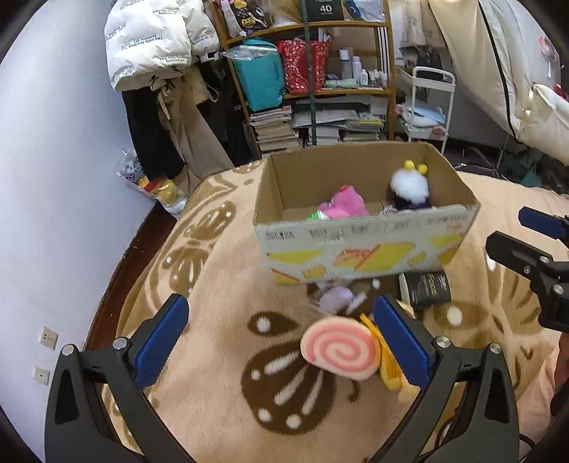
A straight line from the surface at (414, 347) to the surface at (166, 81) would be 1008 mm long.
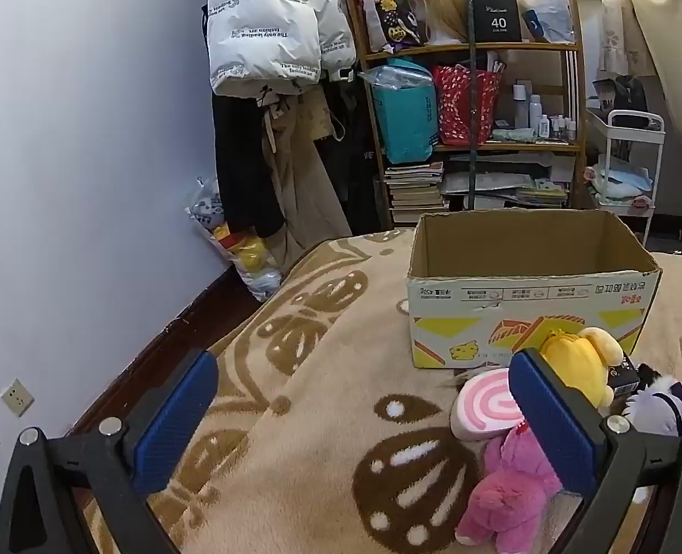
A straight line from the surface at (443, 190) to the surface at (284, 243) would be 569 mm long.
